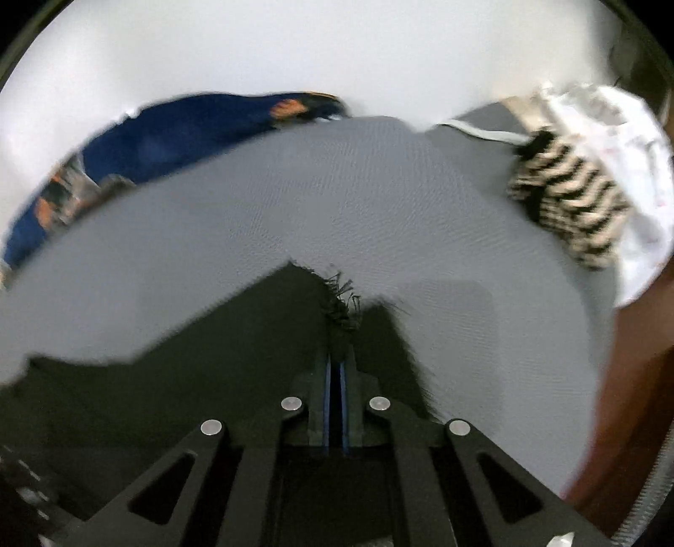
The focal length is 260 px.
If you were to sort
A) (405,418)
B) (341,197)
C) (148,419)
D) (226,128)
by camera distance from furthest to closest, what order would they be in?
(226,128), (341,197), (148,419), (405,418)

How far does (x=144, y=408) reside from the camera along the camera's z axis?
159mm

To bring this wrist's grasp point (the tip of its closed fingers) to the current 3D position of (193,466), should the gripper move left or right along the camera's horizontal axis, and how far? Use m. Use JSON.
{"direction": "left", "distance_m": 0.038}

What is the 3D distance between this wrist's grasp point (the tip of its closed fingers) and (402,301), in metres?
0.10

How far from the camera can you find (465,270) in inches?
8.86

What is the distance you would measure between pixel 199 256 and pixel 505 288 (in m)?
0.31

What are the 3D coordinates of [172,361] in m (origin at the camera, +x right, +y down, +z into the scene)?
(-0.138, 0.064, 0.182)

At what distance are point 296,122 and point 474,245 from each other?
341 millimetres

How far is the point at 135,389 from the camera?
167 mm

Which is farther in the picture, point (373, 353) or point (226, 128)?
point (226, 128)

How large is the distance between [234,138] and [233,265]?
25.1 cm

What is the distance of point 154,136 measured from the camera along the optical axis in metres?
0.28

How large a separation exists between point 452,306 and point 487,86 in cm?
56.4

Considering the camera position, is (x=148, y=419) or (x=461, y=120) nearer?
(x=148, y=419)

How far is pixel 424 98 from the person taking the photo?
0.41 m

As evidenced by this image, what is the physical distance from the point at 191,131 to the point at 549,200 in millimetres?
586

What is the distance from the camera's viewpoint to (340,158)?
0.32 meters

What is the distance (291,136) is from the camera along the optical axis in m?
0.35

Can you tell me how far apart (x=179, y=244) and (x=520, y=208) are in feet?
1.64

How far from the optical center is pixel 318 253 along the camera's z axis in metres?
0.24

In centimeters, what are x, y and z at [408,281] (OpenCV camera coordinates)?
(6.3, -0.4, 22.0)

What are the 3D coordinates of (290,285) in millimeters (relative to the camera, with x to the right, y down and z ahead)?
(-39, 0, 219)

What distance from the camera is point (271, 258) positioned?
0.23 m

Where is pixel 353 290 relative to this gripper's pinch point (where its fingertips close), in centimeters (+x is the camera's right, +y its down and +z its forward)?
(1.3, -3.2, 8.6)

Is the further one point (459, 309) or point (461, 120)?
point (461, 120)

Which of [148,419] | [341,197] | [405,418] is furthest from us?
[341,197]

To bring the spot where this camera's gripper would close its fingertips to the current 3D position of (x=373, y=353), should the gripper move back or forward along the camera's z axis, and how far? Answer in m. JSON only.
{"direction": "forward", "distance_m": 0.059}
